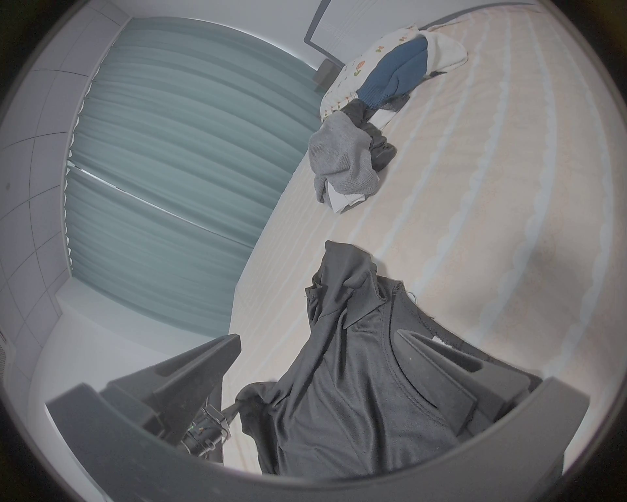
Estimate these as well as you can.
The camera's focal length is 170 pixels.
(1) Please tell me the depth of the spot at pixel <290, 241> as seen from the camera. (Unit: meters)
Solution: 0.578 m
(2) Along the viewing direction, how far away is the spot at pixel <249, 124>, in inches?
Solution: 43.2 in
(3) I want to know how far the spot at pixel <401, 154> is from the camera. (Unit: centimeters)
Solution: 25.6 cm
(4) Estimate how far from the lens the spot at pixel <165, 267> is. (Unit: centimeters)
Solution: 145.2 cm
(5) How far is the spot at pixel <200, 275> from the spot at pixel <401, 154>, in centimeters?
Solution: 196.8 cm
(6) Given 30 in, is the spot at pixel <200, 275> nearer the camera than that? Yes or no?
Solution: No
